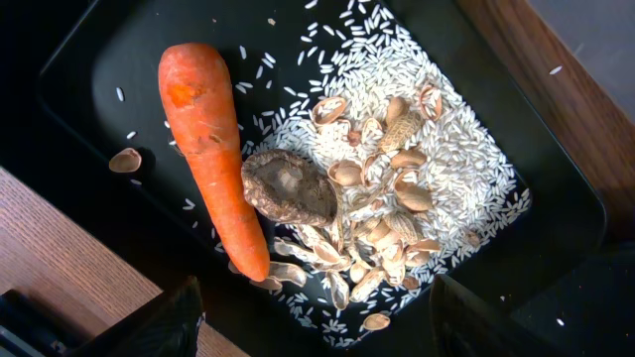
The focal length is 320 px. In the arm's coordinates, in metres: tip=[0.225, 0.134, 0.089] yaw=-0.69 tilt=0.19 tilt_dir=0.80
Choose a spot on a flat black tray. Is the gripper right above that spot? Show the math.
Flat black tray: pixel (90, 59)
Spot straight below the gripper: (314, 206)
Gap right in the picture ≈ -0.116 m
Gap up in the picture ≈ 0.073 m
Picture right, in the arm's axes = (cos(yaw), sin(yaw)) = (cos(-0.69), sin(-0.69)) = (0.771, -0.637)
Picture up, in the arm's axes = (-sin(yaw), cos(yaw)) = (0.637, 0.771)
Move = gap right × picture right + gap up × picture up = -0.116 × (0.771, -0.637) + 0.073 × (0.637, 0.771) = (-0.043, 0.130) m
Goal = tip + move = (0.225, 0.134) + (-0.043, 0.130) = (0.182, 0.264) m
Distance to move = √((-0.043)² + 0.130²) = 0.137 m
Lined up (within 0.02 m)? 0.137 ≥ 0.02, so no
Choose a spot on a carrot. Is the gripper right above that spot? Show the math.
Carrot: pixel (213, 149)
Spot straight below the gripper: (314, 206)
Gap right in the picture ≈ -0.047 m
Gap up in the picture ≈ 0.031 m
Picture right, in the arm's axes = (cos(yaw), sin(yaw)) = (cos(-0.69), sin(-0.69)) = (0.771, -0.637)
Picture up, in the arm's axes = (-sin(yaw), cos(yaw)) = (0.637, 0.771)
Move = gap right × picture right + gap up × picture up = -0.047 × (0.771, -0.637) + 0.031 × (0.637, 0.771) = (-0.016, 0.054) m
Goal = tip + move = (0.225, 0.134) + (-0.016, 0.054) = (0.209, 0.188) m
Distance to move = √((-0.016)² + 0.054²) = 0.056 m
Lined up (within 0.02 m)? 0.056 ≥ 0.02, so no
